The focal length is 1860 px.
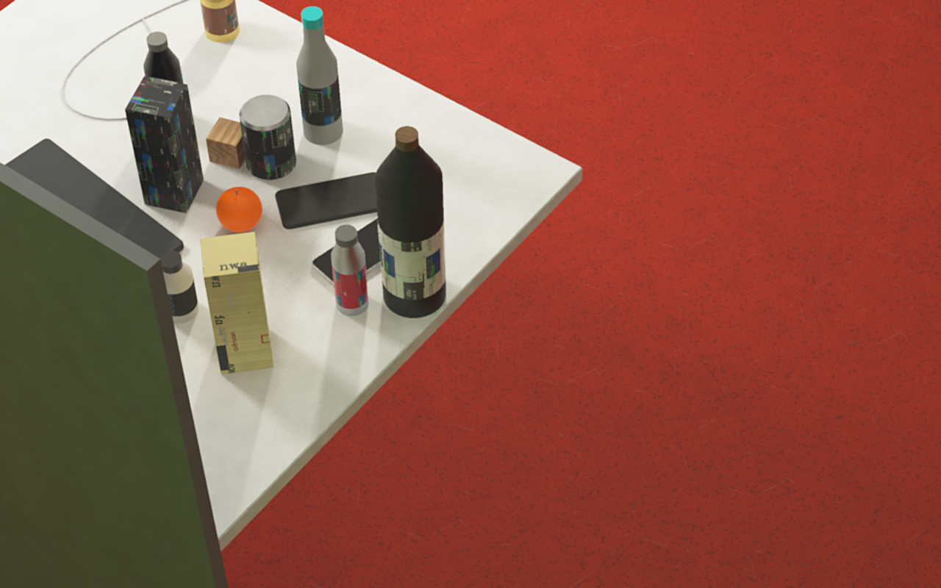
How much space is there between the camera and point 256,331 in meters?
2.43

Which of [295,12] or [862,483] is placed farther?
[295,12]

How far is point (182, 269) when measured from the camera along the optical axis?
249.1 cm

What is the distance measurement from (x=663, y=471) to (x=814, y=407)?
298 mm

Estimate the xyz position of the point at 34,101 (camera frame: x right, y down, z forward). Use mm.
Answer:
(-664, -294, 2831)

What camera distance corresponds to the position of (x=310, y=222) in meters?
2.65

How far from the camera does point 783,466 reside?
122.63 inches

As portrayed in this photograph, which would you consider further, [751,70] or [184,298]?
[751,70]

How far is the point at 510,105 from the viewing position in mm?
3680

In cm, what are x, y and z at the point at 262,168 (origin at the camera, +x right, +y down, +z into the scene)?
(-30.1, -18.2, 269.5)

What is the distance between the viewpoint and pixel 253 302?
2.39m

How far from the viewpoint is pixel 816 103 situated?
3676 mm

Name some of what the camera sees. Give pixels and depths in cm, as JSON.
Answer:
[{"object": "bottle", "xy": [179, 287], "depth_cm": 249.1}]

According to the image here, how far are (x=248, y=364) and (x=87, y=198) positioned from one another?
40.1 centimetres

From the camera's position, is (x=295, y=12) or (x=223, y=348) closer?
(x=223, y=348)

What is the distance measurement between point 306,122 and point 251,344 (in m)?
0.43

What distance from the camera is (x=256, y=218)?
2628 mm

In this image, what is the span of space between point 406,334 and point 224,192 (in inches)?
13.53
